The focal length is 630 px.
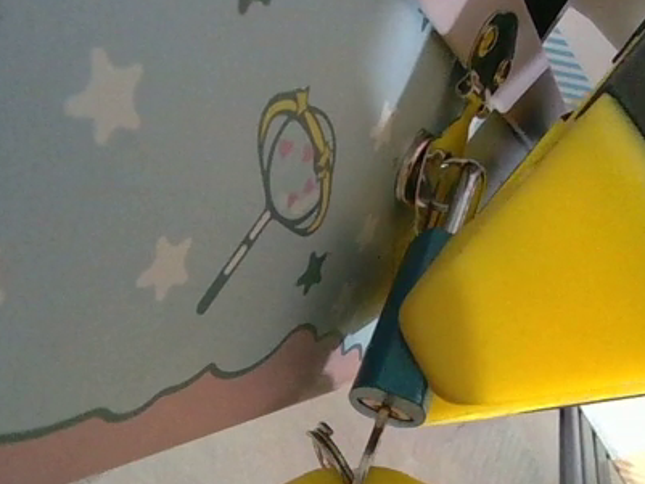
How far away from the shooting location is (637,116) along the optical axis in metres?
0.075

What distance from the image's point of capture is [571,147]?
0.076 m

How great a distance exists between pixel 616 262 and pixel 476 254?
0.017m

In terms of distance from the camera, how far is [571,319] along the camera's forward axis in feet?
0.240

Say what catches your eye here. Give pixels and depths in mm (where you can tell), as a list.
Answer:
- tiny teal padlock (394,359): 85 mm
- pale blue tin box (87,121)
- small metal key (370,446)

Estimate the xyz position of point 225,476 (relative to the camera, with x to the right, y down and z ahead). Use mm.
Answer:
(-29, 72, 192)

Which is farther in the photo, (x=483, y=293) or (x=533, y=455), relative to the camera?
(x=533, y=455)

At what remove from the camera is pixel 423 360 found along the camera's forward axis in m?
0.083

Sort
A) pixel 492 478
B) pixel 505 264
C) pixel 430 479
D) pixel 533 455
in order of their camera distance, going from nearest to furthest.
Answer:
pixel 505 264
pixel 430 479
pixel 492 478
pixel 533 455

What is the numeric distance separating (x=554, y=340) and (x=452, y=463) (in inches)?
10.90

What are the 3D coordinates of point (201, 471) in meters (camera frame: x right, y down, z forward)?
(-0.036, 0.068, 0.185)

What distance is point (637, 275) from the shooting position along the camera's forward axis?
7.0 cm

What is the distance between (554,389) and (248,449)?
15.0 cm

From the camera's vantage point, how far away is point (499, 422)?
0.420 m

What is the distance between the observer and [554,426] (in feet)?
1.735

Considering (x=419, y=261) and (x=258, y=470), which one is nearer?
(x=419, y=261)

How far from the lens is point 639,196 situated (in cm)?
7.2
